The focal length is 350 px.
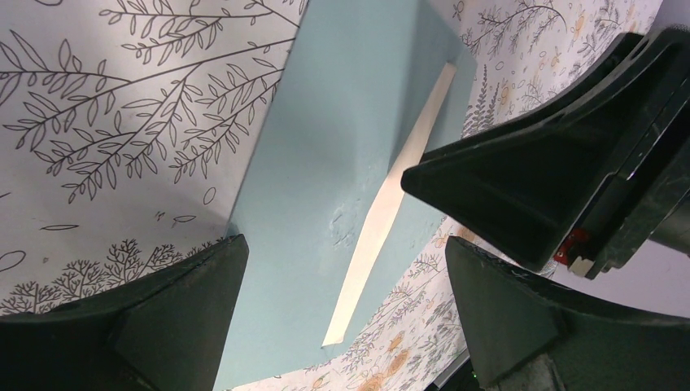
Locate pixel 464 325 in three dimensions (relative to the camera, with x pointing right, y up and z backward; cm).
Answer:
(4.3, -4.6, -12.6)

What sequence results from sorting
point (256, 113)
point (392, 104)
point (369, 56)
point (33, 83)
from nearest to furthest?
point (33, 83), point (256, 113), point (369, 56), point (392, 104)

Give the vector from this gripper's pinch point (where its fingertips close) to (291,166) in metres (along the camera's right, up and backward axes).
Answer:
(-0.022, 0.033, -0.006)

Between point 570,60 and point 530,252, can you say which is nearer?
point 530,252

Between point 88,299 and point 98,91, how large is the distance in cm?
5.8

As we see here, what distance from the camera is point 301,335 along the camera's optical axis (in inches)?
8.29

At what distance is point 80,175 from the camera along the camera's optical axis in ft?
0.341

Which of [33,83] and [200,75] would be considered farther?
[200,75]

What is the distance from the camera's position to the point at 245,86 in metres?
0.126

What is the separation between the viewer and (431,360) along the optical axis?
15.89 inches

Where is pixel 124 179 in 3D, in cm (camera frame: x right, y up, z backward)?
(-7.2, 0.6, -11.2)

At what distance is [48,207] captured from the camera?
0.334 feet

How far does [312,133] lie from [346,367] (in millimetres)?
196

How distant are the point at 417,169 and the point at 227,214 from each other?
9.7 cm

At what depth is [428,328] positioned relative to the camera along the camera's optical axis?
0.352 m

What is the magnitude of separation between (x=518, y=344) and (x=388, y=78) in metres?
0.131

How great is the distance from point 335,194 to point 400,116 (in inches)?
2.20

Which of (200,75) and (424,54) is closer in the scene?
(200,75)

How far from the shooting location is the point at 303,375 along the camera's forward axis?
23.1 cm

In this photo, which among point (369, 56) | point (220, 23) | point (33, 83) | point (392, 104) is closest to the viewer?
point (33, 83)

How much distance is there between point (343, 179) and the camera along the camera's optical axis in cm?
18.0

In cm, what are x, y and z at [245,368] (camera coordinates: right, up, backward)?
(-5.5, -9.2, -19.0)

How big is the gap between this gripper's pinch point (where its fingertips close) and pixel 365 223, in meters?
0.061

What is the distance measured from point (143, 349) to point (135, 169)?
0.061 metres

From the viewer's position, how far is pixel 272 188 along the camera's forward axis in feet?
0.503

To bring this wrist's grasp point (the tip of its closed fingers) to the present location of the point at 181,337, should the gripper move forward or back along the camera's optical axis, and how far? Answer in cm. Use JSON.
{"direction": "back", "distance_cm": 5.5}

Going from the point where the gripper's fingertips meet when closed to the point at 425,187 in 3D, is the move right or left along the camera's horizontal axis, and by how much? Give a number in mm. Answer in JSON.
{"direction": "right", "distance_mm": 44}
